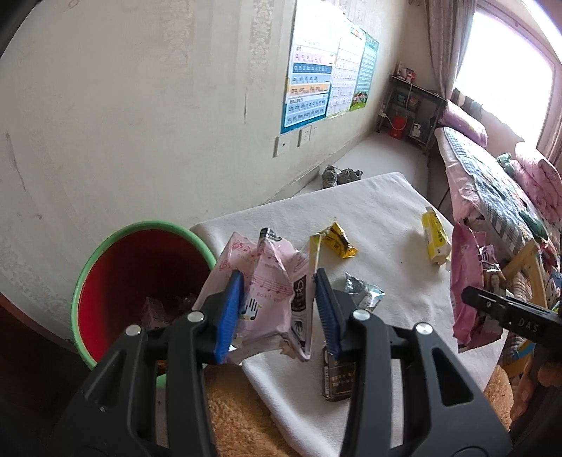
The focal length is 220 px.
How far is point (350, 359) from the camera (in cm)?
6.5
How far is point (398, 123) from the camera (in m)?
2.058
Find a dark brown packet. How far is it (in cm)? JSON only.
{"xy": [339, 376], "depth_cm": 19.3}
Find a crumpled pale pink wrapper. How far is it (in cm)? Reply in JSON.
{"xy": [263, 281], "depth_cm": 11.1}
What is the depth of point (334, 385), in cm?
18.6
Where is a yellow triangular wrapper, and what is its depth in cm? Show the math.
Location: (339, 241)
Opposite edges: (327, 228), (350, 258)
Size in the image = sqrt((350 - 327)**2 + (258 - 228)**2) = 38 px
Physical size ~ 5.8 cm
Depth = focal length * physical size / size in the image = 220 * 5.8 / 38 = 33.6 cm
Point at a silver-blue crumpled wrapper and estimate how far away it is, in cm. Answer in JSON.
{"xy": [362, 291], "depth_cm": 25.0}
